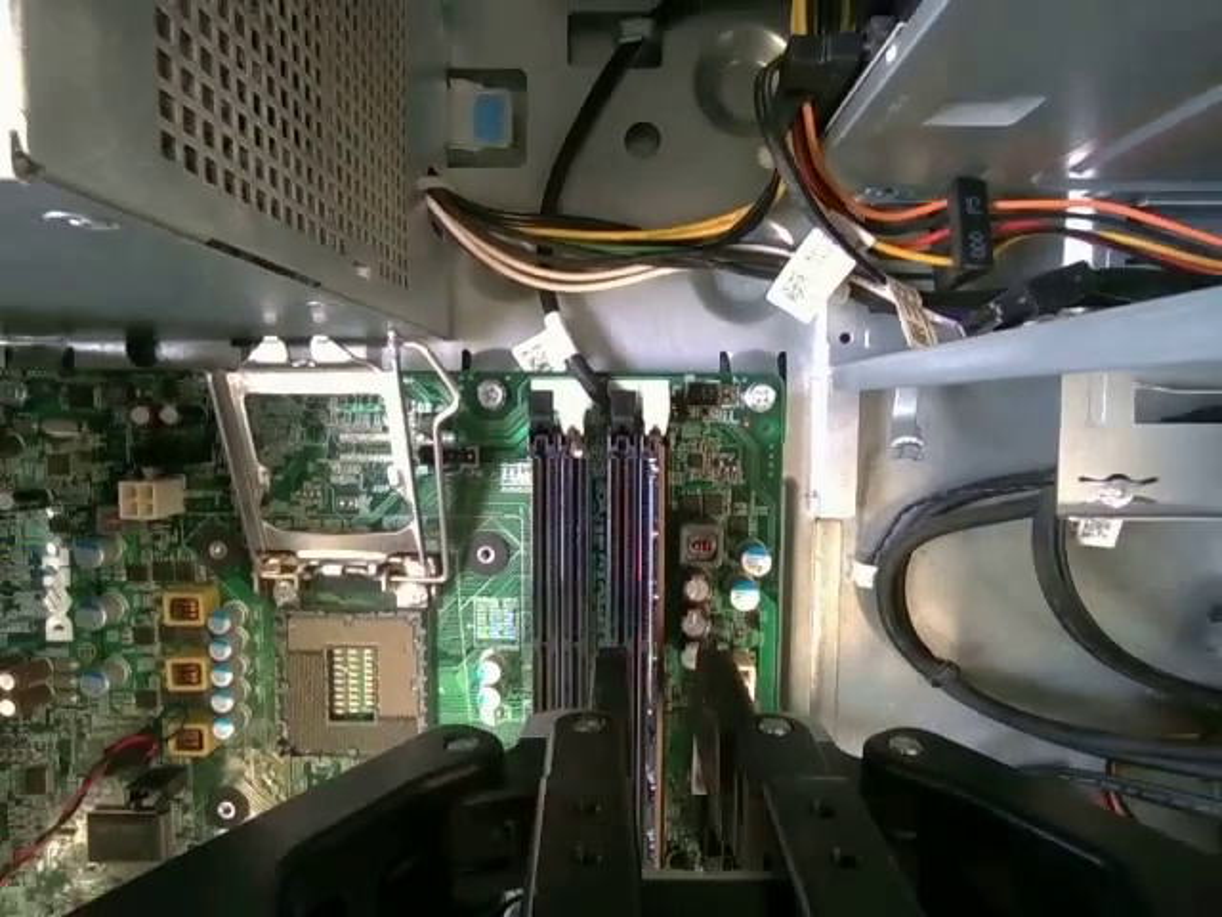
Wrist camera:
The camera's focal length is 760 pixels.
The motherboard at <430, 545> sits 0.204 m from the camera.
The true width of the small white sticker at <812, 276> is 0.013 m.
At full length, the small white sticker at <812, 276> measures close to 0.019 m.
